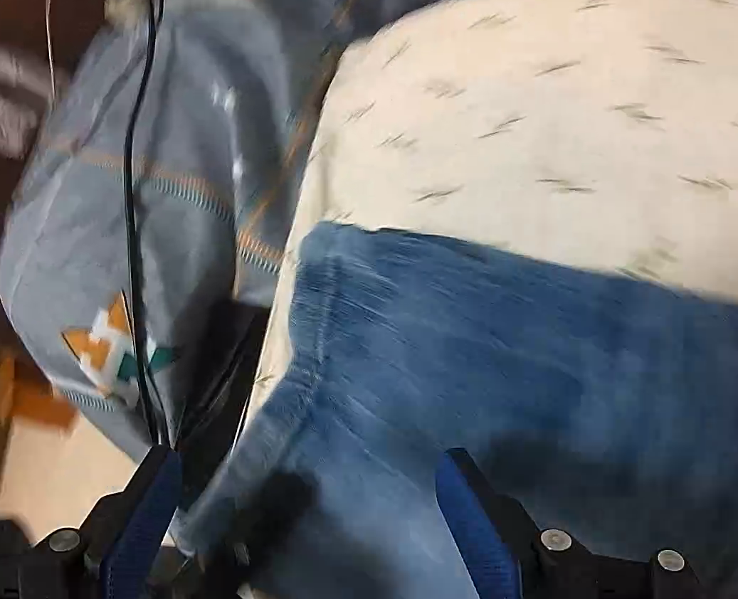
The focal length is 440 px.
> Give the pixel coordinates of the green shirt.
not in frame
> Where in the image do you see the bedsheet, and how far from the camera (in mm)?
x=581, y=119, 189mm
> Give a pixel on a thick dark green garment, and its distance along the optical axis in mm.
not visible
